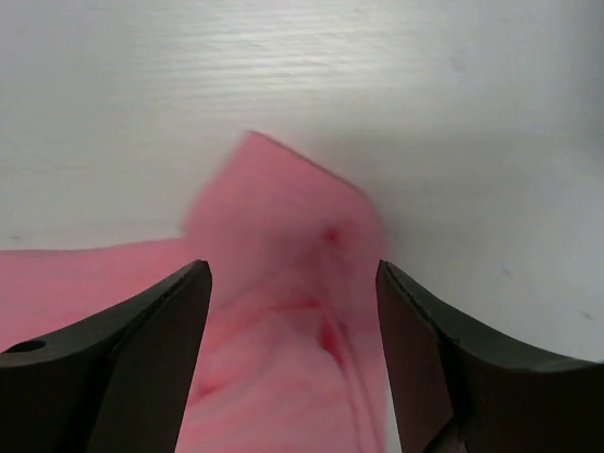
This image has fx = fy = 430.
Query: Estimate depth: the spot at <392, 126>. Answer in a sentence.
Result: The spot at <392, 126> is at a depth of 21.2 centimetres.
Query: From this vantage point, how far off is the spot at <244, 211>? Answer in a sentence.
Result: The estimated depth of the spot at <244, 211> from the camera is 23.2 centimetres.
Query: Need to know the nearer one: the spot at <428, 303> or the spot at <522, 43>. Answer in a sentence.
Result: In the comparison between the spot at <428, 303> and the spot at <522, 43>, the closer to the camera is the spot at <428, 303>.
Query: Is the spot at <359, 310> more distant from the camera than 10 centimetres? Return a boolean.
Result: True
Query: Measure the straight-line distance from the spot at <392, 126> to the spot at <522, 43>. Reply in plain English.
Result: Straight-line distance, the spot at <392, 126> to the spot at <522, 43>: 7.1 centimetres.
